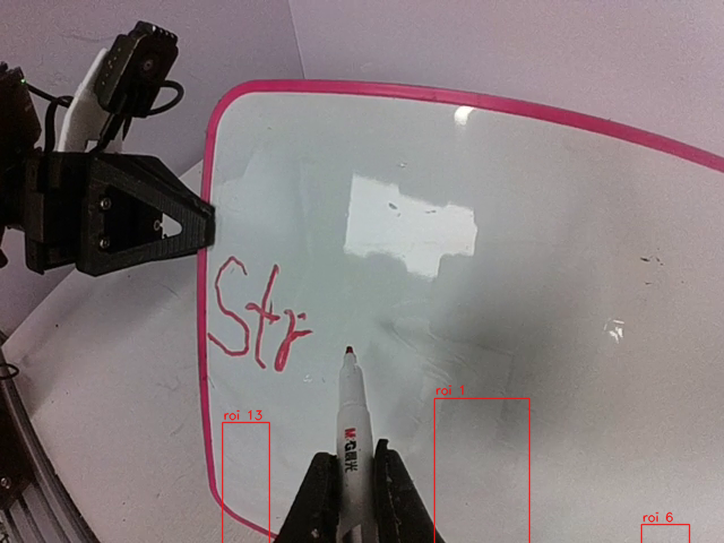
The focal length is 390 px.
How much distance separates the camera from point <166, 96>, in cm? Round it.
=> 54
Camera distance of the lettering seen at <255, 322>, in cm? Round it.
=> 19
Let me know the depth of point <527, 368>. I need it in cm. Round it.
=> 15
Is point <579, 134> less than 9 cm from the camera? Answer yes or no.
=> no
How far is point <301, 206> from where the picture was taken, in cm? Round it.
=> 17
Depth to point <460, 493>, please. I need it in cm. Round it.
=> 17
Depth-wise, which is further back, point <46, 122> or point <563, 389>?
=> point <46, 122>
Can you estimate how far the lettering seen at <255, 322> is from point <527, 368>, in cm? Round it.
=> 13
